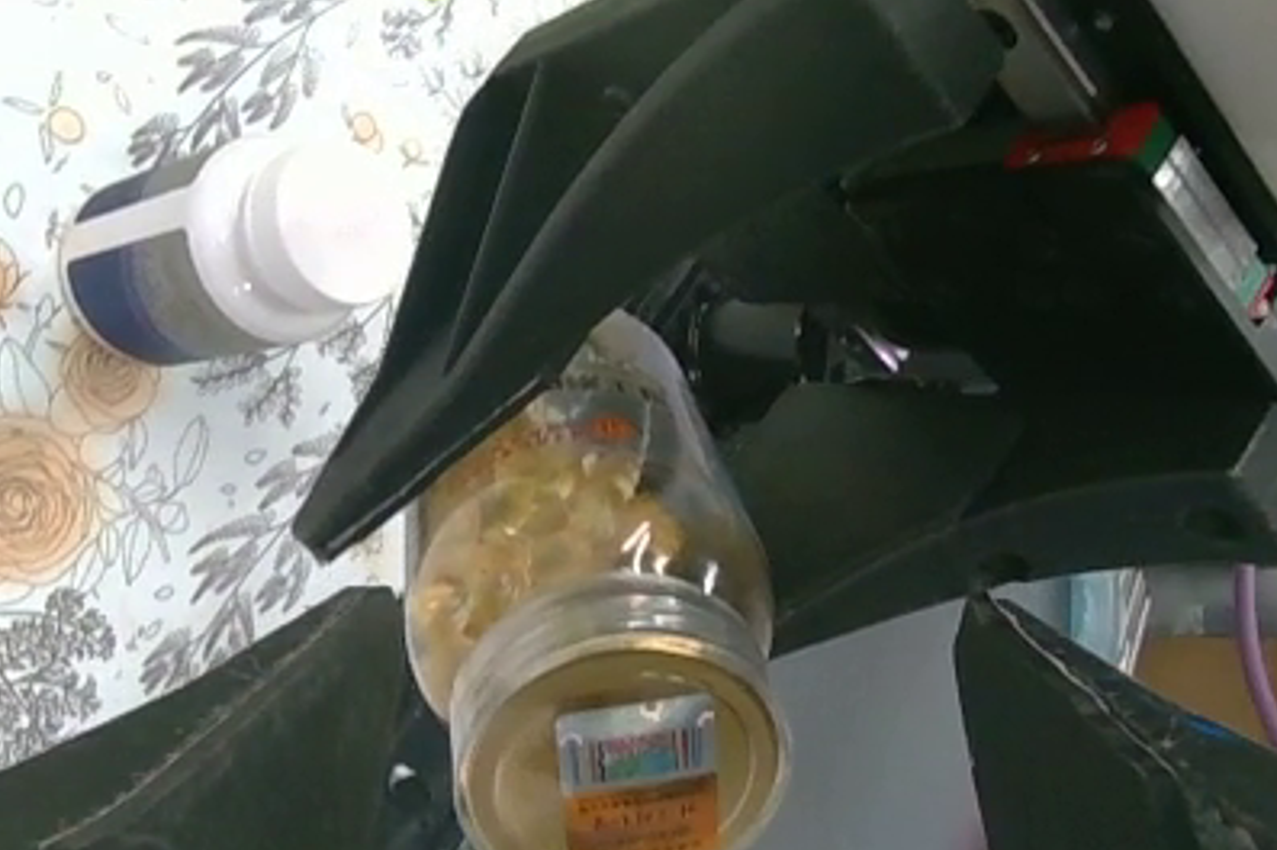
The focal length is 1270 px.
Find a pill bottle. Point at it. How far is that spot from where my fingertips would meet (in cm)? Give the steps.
Where the fingertips would meet: pixel (677, 621), depth: about 14.9 cm
Pill bottle: pixel (252, 246), depth: about 28.0 cm
Ahead = object depth - fingertip depth = 28.0 - 14.9 = 13.1 cm
Right of the fingertips: about -9.6 cm
Down from the fingertips: about -6.7 cm
Distance = sqrt(ahead^2 + right^2 + down^2) = sqrt(13.1^2 + (-9.6)^2 + (-6.7)^2) = 17.6 cm
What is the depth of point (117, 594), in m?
0.33
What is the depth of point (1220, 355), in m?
0.15
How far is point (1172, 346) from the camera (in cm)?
15.8
